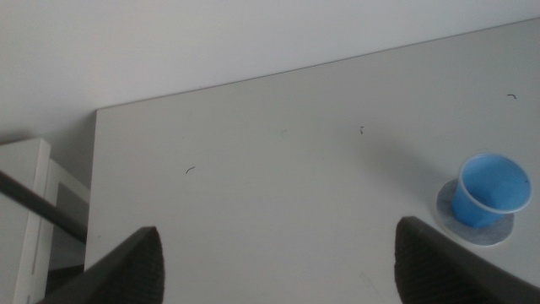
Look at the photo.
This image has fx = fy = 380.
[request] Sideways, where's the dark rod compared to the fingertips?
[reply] Looks like 293 mm left.
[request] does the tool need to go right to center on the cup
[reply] yes
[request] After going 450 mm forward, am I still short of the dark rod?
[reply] no
